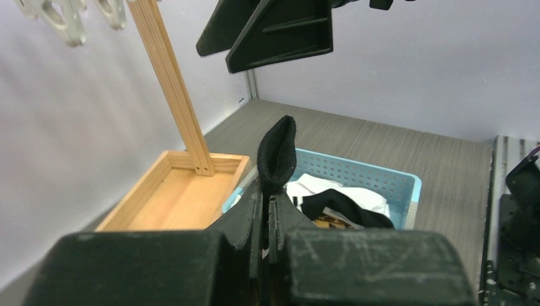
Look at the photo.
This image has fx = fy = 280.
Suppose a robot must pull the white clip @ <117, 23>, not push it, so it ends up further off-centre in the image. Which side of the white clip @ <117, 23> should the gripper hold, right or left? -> Left.
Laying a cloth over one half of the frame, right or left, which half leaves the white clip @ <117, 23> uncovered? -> Right.
